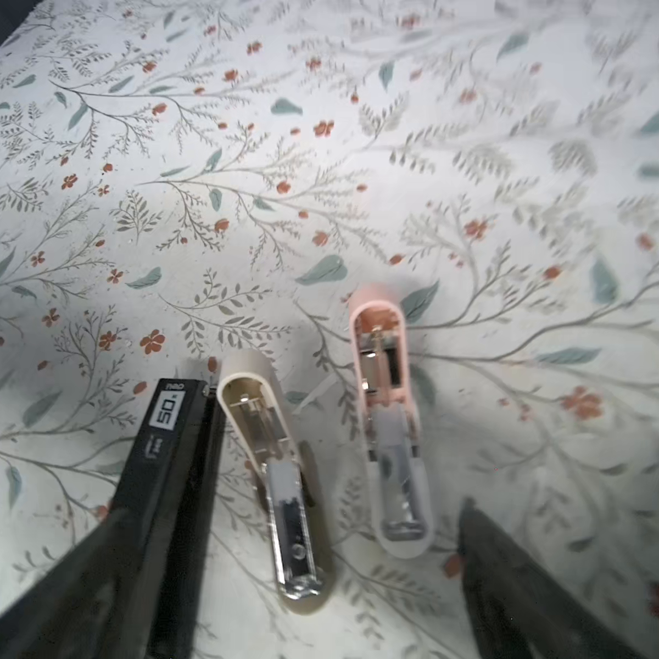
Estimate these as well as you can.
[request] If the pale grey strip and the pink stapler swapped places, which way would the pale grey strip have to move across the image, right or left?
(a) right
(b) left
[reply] a
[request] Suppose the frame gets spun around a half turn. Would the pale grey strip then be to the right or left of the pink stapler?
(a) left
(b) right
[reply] b
